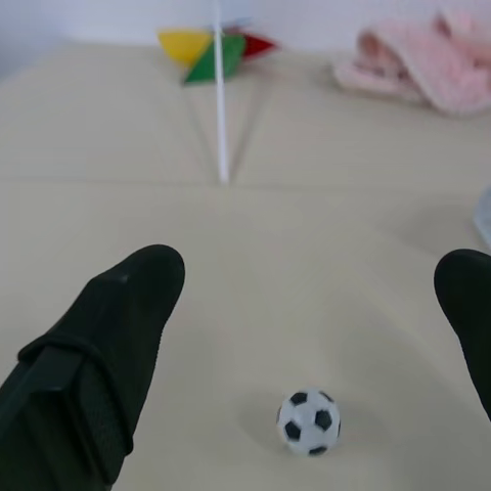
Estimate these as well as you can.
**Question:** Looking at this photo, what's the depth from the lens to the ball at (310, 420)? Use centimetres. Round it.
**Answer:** 15 cm.

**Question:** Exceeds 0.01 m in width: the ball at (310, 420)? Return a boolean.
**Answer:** True

